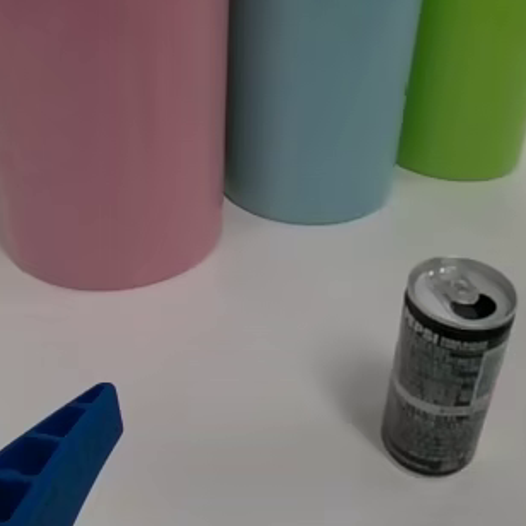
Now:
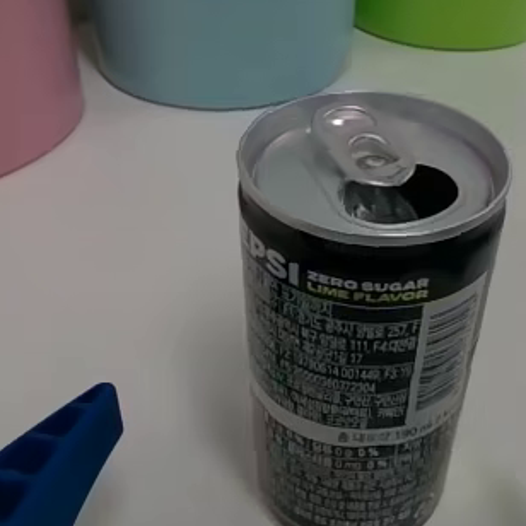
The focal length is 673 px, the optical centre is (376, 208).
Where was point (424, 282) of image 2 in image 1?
[485, 343]
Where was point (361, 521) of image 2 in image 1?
[442, 457]
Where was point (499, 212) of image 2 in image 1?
[512, 317]
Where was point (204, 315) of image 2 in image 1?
[333, 359]
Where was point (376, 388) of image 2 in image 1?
[460, 387]
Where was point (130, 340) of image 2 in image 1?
[296, 372]
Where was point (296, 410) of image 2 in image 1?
[423, 398]
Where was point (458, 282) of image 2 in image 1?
[496, 344]
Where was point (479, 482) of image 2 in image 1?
[493, 446]
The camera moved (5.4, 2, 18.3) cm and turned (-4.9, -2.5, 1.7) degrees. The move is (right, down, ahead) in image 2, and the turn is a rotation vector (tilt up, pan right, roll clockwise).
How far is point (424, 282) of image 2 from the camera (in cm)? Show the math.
Match in image 1: (485, 343)
Lens distortion: small
Corrected for the turn = (485, 343) rotated by (4.9, 2.5, -1.7) degrees = (517, 281)
Shift in x = 517 - 424 = 93 px
Pixels from centre = 517 - 376 = 141 px
Depth = (focal length · move right - pixels from centre · move ahead) / shift = (673 · 5.4 - 141 · 18.3) / 93 = (3634.2 - 2580.3) / 93 = 1053.9 / 93 = 11.3 cm
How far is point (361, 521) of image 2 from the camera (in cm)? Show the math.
Match in image 1: (442, 457)
Lens distortion: small
Corrected for the turn = (442, 457) rotated by (4.9, 2.5, -1.7) degrees = (476, 392)
Shift in y = 392 - 521 = -129 px
Pixels from centre = 392 - 208 = 184 px
Depth = (focal length · move down - pixels from centre · move ahead) / shift = (673 · 2 - 184 · 18.3) / (-129) = (1346 - 3367.2) / (-129) = -2021.2 / (-129) = 15.7 cm
